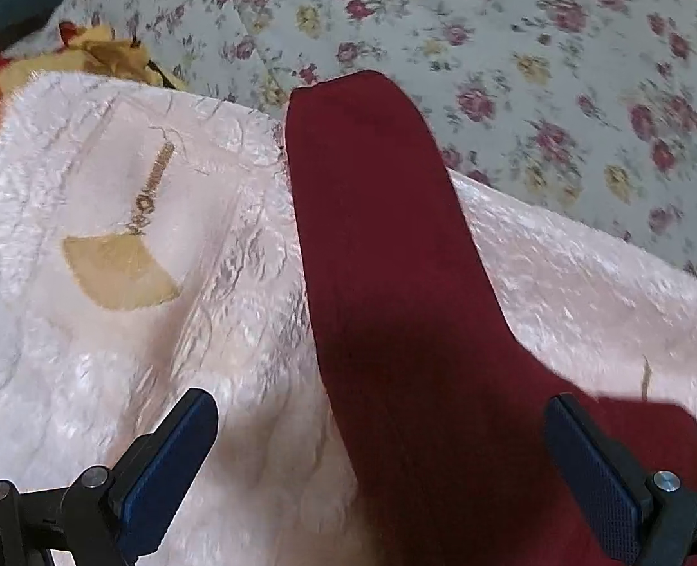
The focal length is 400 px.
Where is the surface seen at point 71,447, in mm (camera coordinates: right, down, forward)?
(-128, 73, 136)

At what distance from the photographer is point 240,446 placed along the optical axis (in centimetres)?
18.0

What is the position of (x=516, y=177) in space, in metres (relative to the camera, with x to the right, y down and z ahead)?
(0.114, -0.073, 0.247)

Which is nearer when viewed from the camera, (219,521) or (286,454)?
(219,521)

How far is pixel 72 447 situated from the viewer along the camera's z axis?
13.6 centimetres

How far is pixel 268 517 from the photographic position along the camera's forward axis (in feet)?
0.504

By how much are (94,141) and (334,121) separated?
0.148 m

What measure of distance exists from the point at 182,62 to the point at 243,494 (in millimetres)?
316

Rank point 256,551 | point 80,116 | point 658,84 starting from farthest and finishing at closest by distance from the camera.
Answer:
point 658,84
point 80,116
point 256,551

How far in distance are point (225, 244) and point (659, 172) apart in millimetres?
308

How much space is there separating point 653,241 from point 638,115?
3.83 inches

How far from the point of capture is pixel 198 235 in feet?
0.686

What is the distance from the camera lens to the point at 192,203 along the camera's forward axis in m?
0.212

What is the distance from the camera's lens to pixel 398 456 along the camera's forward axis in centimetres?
18.5

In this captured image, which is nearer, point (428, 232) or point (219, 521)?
point (219, 521)

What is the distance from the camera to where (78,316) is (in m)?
0.163

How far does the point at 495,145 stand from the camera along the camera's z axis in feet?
0.810

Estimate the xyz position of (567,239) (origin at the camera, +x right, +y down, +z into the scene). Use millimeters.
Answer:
(138, -28, 222)

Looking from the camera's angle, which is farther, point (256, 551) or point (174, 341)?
point (174, 341)

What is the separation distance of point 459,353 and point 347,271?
7.9 cm

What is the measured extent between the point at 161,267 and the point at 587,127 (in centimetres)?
29.1

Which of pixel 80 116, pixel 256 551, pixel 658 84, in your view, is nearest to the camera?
pixel 256 551

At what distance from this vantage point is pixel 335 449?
0.598 ft
